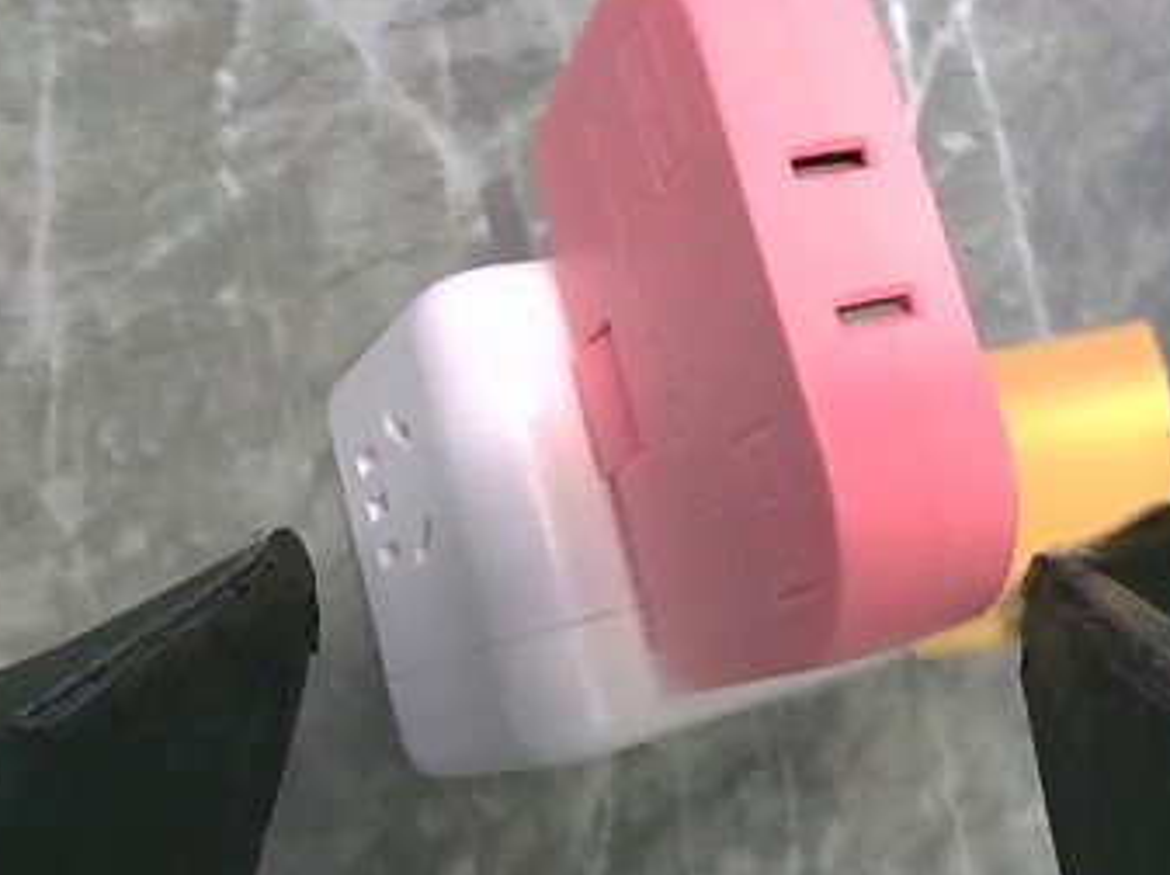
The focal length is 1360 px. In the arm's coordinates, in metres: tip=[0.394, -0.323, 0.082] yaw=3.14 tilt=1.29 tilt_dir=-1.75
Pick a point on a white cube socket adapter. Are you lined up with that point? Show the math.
White cube socket adapter: at (494, 564)
Where the gripper would land, going straight down: (663, 579)
Error right in the picture ~ -0.014 m
Error up in the picture ~ 0.003 m
Picture right, in the arm's axes = (cos(yaw), sin(yaw)) = (cos(3.14), sin(3.14)) = (-1.000, 0.002)
Picture up, in the arm's axes = (-sin(yaw), cos(yaw)) = (-0.002, -1.000)
Move = error right * picture right + error up * picture up = -0.014 * (-1.000, 0.002) + 0.003 * (-0.002, -1.000) = (0.014, -0.003) m
Target = tip + move = (0.394, -0.323) + (0.014, -0.003) = (0.408, -0.326) m
Distance to move = sqrt(0.014**2 + (-0.003)**2) = 0.014 m
Lined up (within 0.02 m)? 0.014 < 0.02, so yes
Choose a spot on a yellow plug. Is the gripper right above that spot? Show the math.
Yellow plug: at (1088, 401)
Where the gripper would land, going straight down: (663, 579)
Error right in the picture ~ 0.058 m
Error up in the picture ~ 0.030 m
Picture right, in the arm's axes = (cos(yaw), sin(yaw)) = (cos(3.14), sin(3.14)) = (-1.000, 0.002)
Picture up, in the arm's axes = (-sin(yaw), cos(yaw)) = (-0.002, -1.000)
Move = error right * picture right + error up * picture up = 0.058 * (-1.000, 0.002) + 0.030 * (-0.002, -1.000) = (-0.058, -0.030) m
Target = tip + move = (0.394, -0.323) + (-0.058, -0.030) = (0.336, -0.353) m
Distance to move = sqrt((-0.058)**2 + (-0.030)**2) = 0.065 m
Lined up (within 0.02 m)? 0.065 >= 0.02, so no
